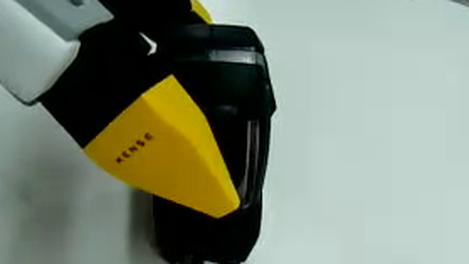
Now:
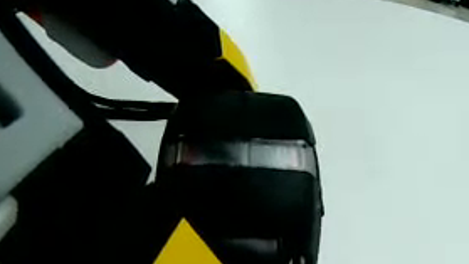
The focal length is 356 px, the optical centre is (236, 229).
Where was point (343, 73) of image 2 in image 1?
[307, 37]
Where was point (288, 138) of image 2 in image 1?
[244, 46]
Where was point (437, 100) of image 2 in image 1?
[394, 57]
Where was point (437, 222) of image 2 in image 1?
[391, 149]
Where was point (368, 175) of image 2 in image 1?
[328, 113]
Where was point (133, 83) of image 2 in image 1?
hidden
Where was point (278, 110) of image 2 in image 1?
[240, 35]
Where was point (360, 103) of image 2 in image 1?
[322, 60]
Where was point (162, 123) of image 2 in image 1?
hidden
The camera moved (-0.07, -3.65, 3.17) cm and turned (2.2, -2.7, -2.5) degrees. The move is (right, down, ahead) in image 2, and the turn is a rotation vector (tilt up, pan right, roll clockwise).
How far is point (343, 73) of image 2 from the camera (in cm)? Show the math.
In image 1: (307, 37)
Lens distortion: too large to triangulate
Depth ≈ 27.1 cm
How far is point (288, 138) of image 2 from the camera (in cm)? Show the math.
In image 1: (244, 46)
Lens distortion: too large to triangulate
Depth ≈ 8.4 cm
